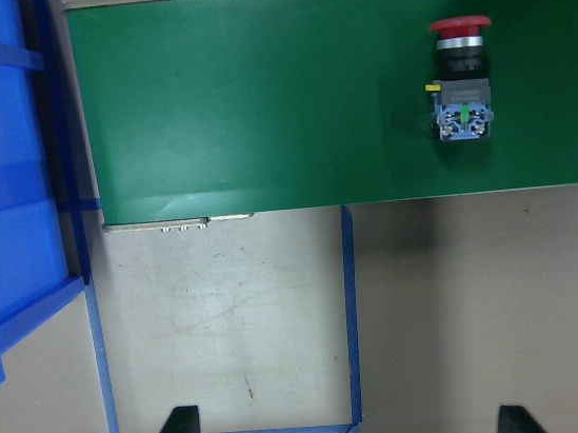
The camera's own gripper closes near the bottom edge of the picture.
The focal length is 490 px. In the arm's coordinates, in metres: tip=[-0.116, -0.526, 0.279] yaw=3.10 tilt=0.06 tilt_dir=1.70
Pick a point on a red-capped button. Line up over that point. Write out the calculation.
Red-capped button: at (458, 26)
Spot straight below the gripper: (328, 250)
Error right in the image ~ 0.088 m
Error up in the image ~ 0.167 m
Image right, in the arm's axes = (cos(yaw), sin(yaw)) = (cos(3.10), sin(3.10)) = (-0.999, 0.042)
Image up, in the arm's axes = (-sin(yaw), cos(yaw)) = (-0.042, -0.999)
Move = error right * image right + error up * image up = 0.088 * (-0.999, 0.042) + 0.167 * (-0.042, -0.999) = (-0.095, -0.163) m
Goal = tip + move = (-0.116, -0.526) + (-0.095, -0.163) = (-0.211, -0.689) m
Length of the move = sqrt((-0.095)**2 + (-0.163)**2) = 0.189 m
Lined up before moving (within 0.02 m)? 0.189 >= 0.02, so no
